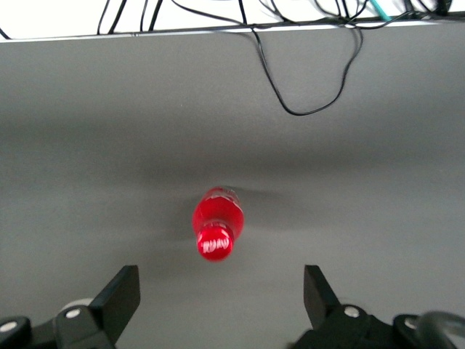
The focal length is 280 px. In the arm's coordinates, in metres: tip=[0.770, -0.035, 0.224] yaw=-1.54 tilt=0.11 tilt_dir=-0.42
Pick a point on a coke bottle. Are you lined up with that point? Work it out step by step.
Coke bottle: at (216, 221)
Spot straight below the gripper: (219, 243)
Error right in the image ≈ -0.003 m
Error up in the image ≈ 0.013 m
Image right, in the arm's axes = (cos(yaw), sin(yaw)) = (cos(-1.54), sin(-1.54)) = (0.031, -1.000)
Image up, in the arm's axes = (-sin(yaw), cos(yaw)) = (1.000, 0.031)
Move = error right · image right + error up · image up = -0.003 · (0.031, -1.000) + 0.013 · (1.000, 0.031) = (0.013, 0.003) m
New position = tip + move = (0.770, -0.035) + (0.013, 0.003) = (0.783, -0.032) m
Distance to move = √(0.013² + 0.003²) = 0.013 m
Lined up (within 0.02 m)? 0.013 < 0.02, so yes
